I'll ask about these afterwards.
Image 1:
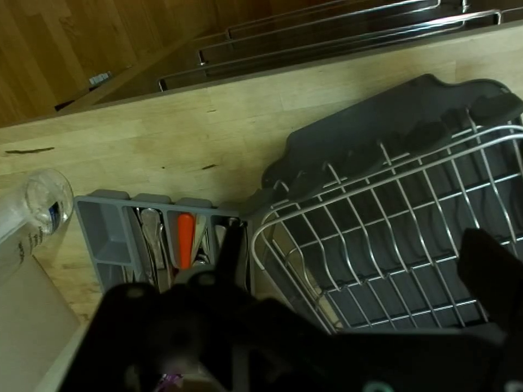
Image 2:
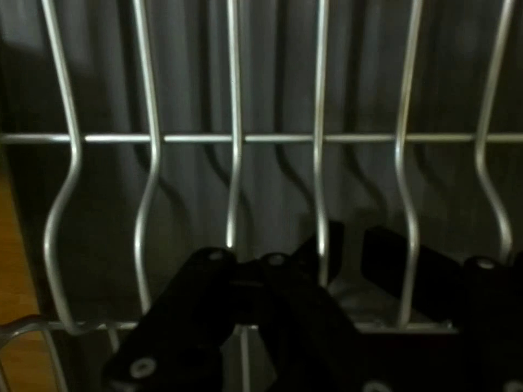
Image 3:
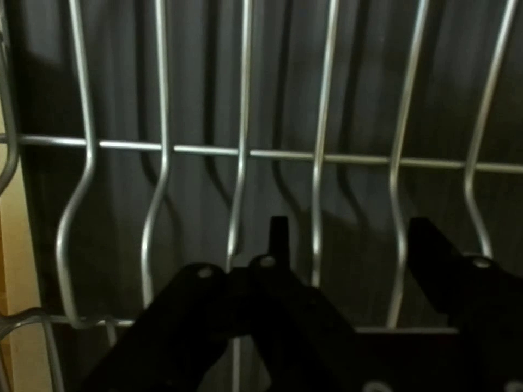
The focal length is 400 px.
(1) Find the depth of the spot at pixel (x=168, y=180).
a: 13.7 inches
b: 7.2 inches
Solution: b
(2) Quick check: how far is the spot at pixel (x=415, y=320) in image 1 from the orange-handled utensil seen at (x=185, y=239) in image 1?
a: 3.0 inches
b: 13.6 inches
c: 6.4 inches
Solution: b
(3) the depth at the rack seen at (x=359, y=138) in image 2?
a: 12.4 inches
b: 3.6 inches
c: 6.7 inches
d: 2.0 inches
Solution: c
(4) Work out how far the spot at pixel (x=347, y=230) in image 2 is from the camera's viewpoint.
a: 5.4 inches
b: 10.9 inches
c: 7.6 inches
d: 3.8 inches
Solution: c
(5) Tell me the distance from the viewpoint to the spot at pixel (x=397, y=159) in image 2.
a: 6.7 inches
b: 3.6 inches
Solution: a
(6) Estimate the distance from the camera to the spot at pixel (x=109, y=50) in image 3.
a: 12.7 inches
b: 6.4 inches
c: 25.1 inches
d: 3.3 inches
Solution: b
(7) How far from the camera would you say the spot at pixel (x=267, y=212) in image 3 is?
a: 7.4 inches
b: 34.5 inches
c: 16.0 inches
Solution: a
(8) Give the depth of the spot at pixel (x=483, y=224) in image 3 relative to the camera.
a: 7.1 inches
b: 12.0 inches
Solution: a
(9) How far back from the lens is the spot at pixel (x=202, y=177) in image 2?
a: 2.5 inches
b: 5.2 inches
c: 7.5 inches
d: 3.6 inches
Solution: c
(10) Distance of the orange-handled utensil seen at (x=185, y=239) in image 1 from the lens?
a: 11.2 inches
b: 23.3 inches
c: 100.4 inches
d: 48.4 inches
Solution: b
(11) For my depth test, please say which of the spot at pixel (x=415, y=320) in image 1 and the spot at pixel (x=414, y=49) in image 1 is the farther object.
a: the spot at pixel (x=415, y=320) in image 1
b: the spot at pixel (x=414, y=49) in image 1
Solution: a
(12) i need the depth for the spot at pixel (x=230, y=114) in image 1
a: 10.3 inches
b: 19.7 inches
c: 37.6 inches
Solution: b
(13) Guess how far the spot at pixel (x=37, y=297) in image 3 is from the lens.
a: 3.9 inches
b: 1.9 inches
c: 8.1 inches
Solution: c
